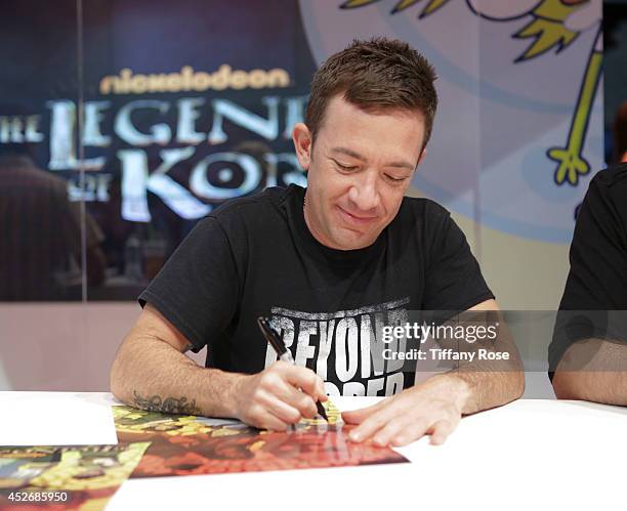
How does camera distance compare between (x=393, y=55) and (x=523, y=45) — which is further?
(x=523, y=45)

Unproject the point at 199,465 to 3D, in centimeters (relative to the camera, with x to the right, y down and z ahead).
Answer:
(-14, 26, 92)

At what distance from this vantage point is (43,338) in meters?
3.69

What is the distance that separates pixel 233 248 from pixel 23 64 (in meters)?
2.60

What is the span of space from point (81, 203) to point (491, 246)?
1986mm

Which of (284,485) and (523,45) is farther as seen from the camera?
(523,45)

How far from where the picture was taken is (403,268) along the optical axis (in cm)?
163

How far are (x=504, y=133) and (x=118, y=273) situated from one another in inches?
77.3

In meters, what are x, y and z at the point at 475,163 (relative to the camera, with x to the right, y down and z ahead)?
(0.76, -0.43, 3.49)

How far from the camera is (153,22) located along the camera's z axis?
357 centimetres

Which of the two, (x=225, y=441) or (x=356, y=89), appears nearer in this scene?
(x=225, y=441)

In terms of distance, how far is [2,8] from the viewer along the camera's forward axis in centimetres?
363

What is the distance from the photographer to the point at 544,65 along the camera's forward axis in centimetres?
345

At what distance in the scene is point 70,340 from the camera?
3668 millimetres

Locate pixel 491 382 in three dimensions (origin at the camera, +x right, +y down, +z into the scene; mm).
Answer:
(318, 228, 1337)

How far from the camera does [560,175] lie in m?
3.47

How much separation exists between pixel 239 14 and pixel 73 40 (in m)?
0.82

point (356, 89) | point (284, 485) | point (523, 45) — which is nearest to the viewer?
point (284, 485)

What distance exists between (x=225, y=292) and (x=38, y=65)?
2.60 metres

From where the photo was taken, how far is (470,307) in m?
1.58

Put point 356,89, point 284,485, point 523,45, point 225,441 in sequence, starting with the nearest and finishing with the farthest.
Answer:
point 284,485, point 225,441, point 356,89, point 523,45

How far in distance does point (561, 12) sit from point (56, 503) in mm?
3313

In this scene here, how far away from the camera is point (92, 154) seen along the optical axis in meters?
3.62
